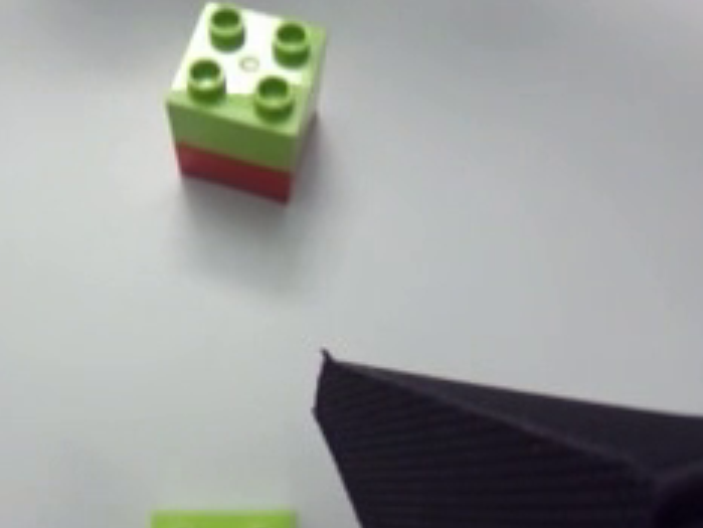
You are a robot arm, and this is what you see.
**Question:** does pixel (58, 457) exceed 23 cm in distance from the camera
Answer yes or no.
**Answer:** No.

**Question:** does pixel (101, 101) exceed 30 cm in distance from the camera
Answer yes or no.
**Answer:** No.

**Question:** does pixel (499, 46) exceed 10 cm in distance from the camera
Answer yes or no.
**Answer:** Yes.

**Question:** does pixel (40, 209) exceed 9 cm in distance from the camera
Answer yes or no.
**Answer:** Yes.

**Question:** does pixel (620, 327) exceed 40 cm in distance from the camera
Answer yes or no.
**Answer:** No.

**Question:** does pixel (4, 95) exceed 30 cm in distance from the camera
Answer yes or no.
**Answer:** No.

